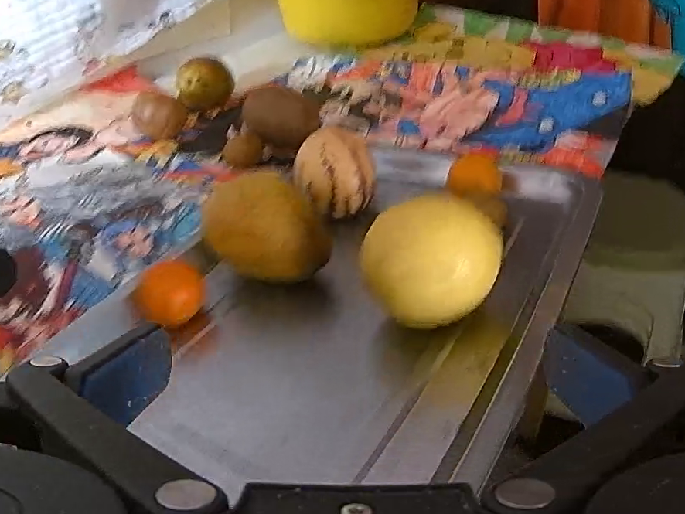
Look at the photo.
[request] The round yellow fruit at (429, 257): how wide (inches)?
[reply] Around 2.3 in
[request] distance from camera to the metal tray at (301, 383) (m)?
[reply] Around 0.230 m
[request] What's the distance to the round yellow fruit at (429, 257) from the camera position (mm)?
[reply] Around 232 mm
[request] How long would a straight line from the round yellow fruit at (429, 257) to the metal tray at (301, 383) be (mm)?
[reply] Around 74 mm
